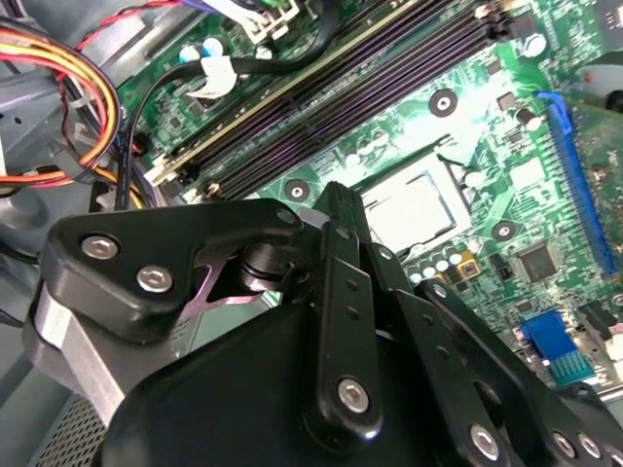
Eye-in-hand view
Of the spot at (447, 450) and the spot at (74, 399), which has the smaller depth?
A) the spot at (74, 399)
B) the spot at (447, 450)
B) the spot at (447, 450)
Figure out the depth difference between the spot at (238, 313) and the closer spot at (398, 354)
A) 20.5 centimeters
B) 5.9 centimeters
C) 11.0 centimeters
C) 11.0 centimeters
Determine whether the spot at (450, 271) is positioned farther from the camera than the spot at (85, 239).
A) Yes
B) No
A) Yes
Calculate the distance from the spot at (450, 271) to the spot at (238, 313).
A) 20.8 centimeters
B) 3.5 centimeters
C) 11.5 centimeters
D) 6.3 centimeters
C) 11.5 centimeters
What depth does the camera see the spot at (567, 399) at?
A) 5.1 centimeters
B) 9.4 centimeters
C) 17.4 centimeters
C) 17.4 centimeters
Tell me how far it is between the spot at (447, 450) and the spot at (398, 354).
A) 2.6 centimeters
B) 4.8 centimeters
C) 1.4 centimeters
A) 2.6 centimeters
